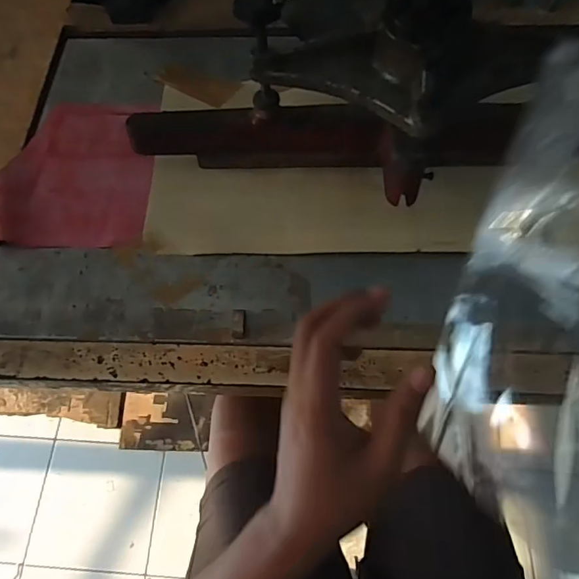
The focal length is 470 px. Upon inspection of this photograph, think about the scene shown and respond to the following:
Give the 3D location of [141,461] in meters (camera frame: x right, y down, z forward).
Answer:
(-0.398, 0.462, 1.212)

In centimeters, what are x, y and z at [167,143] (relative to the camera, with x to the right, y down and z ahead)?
(-12.1, -13.9, 46.8)

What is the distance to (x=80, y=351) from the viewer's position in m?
0.398

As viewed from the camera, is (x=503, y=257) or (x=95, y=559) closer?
(x=503, y=257)

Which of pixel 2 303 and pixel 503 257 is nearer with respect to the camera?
pixel 503 257

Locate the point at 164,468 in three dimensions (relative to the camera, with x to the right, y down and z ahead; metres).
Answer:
(-0.336, 0.478, 1.207)

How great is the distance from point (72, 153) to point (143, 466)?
95.5cm

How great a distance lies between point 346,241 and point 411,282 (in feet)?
0.233

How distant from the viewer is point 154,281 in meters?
0.429

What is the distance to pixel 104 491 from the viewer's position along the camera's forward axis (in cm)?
118.1

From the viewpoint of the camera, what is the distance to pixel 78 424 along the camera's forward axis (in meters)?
1.257

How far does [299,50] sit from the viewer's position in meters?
0.383

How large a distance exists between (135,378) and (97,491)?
986 millimetres

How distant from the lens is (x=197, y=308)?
0.414 m

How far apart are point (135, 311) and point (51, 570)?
1.067 metres

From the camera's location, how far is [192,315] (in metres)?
0.410

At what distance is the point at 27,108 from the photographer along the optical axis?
562 millimetres

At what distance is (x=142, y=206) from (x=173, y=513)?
38.13 inches

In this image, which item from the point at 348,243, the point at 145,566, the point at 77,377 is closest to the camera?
the point at 77,377

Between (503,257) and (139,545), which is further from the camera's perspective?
(139,545)

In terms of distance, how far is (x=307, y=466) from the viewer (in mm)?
276

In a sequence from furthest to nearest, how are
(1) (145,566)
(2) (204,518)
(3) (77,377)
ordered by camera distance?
(1) (145,566)
(2) (204,518)
(3) (77,377)

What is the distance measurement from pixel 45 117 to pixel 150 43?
16.6cm
